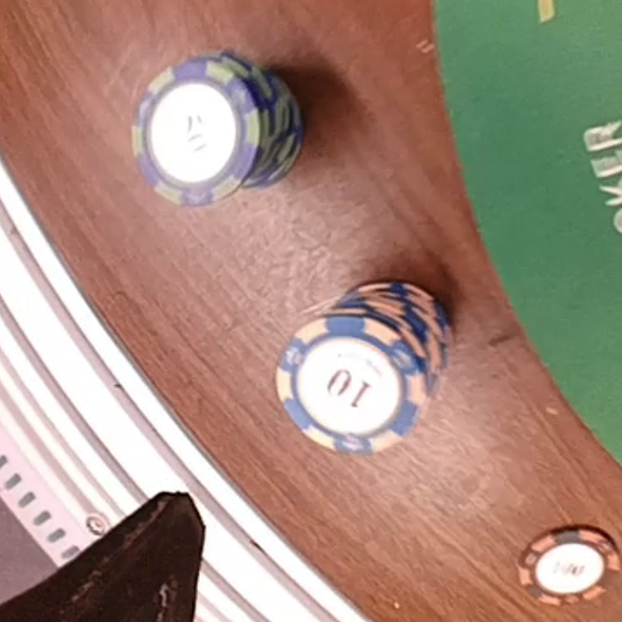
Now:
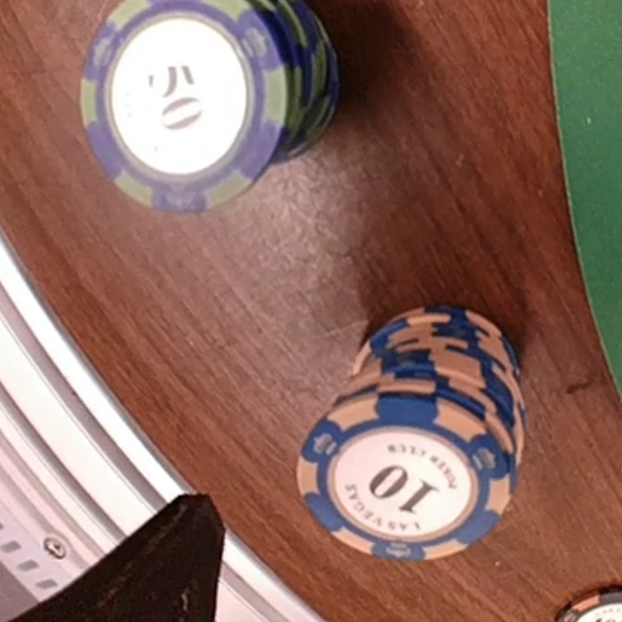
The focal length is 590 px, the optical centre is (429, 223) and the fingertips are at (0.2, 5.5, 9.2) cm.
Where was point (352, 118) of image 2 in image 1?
[312, 151]
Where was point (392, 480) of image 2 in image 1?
[341, 381]
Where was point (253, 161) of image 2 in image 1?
[240, 169]
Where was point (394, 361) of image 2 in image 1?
[342, 303]
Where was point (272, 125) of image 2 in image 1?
[251, 146]
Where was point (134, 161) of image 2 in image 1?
[166, 176]
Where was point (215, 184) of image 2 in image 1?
[218, 184]
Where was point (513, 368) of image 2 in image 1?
[439, 319]
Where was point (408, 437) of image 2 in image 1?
[349, 345]
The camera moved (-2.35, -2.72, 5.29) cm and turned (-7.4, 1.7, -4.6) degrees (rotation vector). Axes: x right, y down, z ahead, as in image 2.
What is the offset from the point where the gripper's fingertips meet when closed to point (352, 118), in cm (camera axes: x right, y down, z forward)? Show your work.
In image 1: (312, 151)
Lens distortion: small
With the camera's turn undone = (312, 151) rotated by (7.4, -1.7, 4.6) degrees = (300, 61)
Parallax in y = 61 - 118 = -57 px
Pixels from centre = 61 - 223 = -162 px
Depth = (focal length * move down - pixels from centre * move ahead) / parallax = (590 * (-2.72) - (-162) * 5.29) / (-57) = (-1604.8 - (-856.98)) / (-57) = -747.82 / (-57) = 13.1 cm
Right of the camera = (x - centre x) * depth / focal length = (352 - 429) * 13.1 / 590 = -1.7 cm
Down from the camera = (y - centre y) * depth / focal length = (118 - 223) * 13.1 / 590 = -2.3 cm
Offset = (right, down, depth) - fingertips = (-1.7, -2.3, 13.1) - (0.2, 5.5, 9.2) = (-1.9, -7.8, 3.9) cm
Between the fingers? no
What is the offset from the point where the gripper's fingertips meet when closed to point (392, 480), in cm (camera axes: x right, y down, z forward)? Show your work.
In image 1: (341, 381)
Lens distortion: large, but it has little effect on this depth
With the camera's turn undone = (341, 381) rotated by (7.4, -1.7, 4.6) degrees = (316, 294)
Parallax in y = 294 - 480 = -186 px
Pixels from centre = 294 - 223 = 71 px
Depth = (focal length * move down - pixels from centre * move ahead) / parallax = (590 * (-2.72) - 71 * 5.29) / (-186) = (-1604.8 - 375.59) / (-186) = -1980.39 / (-186) = 10.6 cm
Right of the camera ~ -0.7 cm
Down from the camera ~ 5.0 cm
Offset = (right, down, depth) - fingertips = (-0.7, 5.0, 10.6) - (0.2, 5.5, 9.2) = (-0.9, -0.5, 1.4) cm
Between the fingers? maybe
